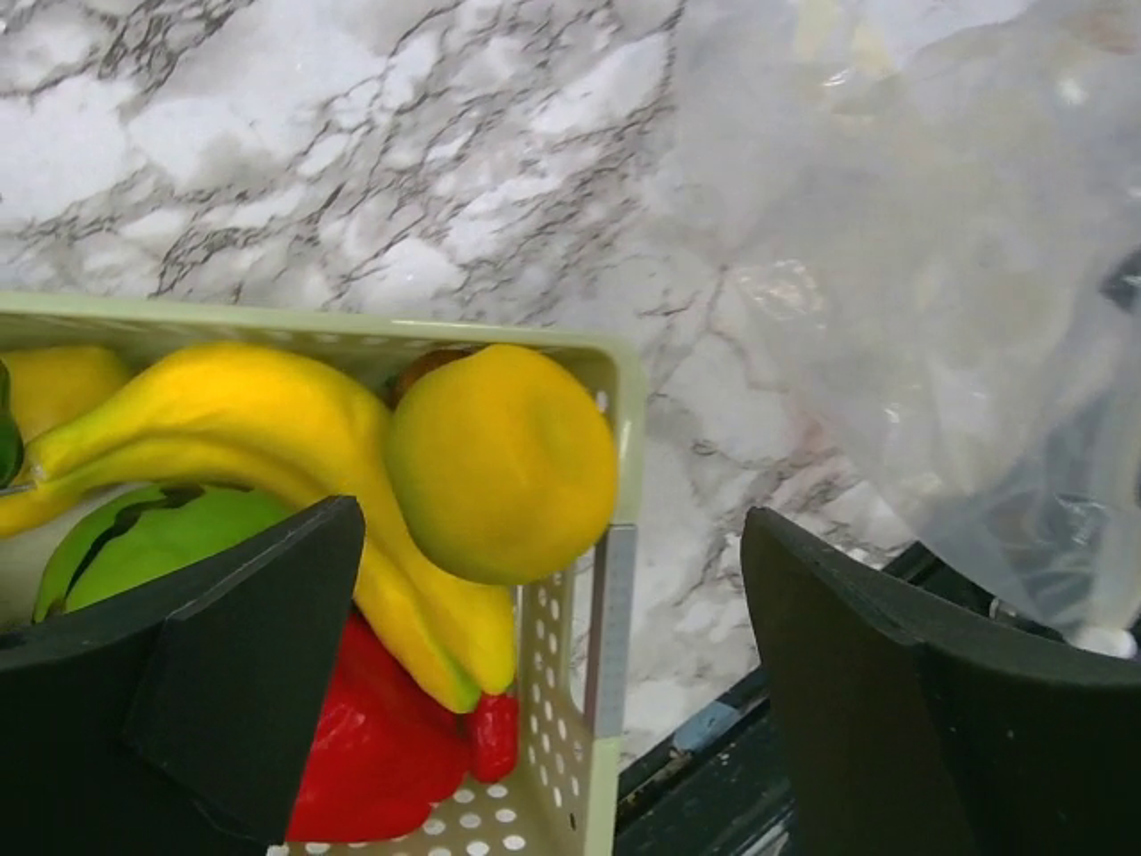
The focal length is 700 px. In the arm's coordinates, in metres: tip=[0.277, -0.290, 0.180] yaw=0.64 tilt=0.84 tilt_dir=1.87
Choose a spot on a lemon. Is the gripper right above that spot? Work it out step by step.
Lemon: pixel (503, 464)
Spot straight below the gripper: (499, 494)
Gap right in the image: about 0.001 m
Gap up in the image: about 0.008 m
Image right, in the arm's axes = (cos(yaw), sin(yaw)) = (cos(0.64), sin(0.64)) = (0.802, 0.597)
Image up, in the arm's axes = (-sin(yaw), cos(yaw)) = (-0.597, 0.802)
Move = gap right * image right + gap up * image up = 0.001 * (0.802, 0.597) + 0.008 * (-0.597, 0.802) = (-0.004, 0.007) m
Goal = tip + move = (0.277, -0.290) + (-0.004, 0.007) = (0.273, -0.283) m
Distance to move = sqrt((-0.004)^2 + 0.007^2) = 0.008 m
Lined up (within 0.02 m)? 0.008 < 0.02, so yes
